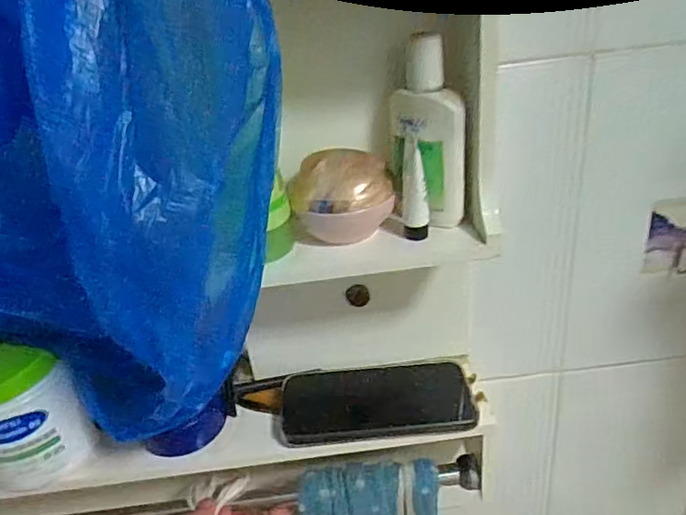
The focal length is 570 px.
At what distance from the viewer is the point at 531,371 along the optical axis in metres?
0.553

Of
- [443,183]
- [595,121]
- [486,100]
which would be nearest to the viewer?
[486,100]

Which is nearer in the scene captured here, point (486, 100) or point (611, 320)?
point (486, 100)

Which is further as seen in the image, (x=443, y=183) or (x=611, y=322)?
(x=611, y=322)

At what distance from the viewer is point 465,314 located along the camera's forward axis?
50.6 centimetres

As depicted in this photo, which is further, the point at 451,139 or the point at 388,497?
the point at 388,497

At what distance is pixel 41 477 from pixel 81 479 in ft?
0.096

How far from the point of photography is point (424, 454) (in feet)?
1.636

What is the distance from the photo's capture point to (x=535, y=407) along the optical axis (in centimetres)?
57.9

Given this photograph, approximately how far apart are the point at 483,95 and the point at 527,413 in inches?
14.33

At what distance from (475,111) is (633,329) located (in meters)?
0.315

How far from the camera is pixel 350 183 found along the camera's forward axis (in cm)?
37.4

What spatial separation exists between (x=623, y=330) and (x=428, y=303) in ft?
0.650

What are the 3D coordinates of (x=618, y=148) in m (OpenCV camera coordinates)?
(0.222, -0.088, 0.460)

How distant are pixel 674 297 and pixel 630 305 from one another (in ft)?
0.143

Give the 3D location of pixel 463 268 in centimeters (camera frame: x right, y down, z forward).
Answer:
(10.4, 1.0, 49.0)

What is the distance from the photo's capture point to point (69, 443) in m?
0.449

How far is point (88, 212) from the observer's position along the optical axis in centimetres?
45.9

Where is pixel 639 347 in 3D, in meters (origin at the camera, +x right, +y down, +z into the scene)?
(0.290, 0.088, 0.559)

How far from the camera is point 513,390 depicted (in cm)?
56.7

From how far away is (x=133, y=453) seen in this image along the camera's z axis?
0.475m

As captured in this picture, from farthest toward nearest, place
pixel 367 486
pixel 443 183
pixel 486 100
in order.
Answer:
pixel 367 486 → pixel 443 183 → pixel 486 100

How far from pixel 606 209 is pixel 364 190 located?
0.751 ft
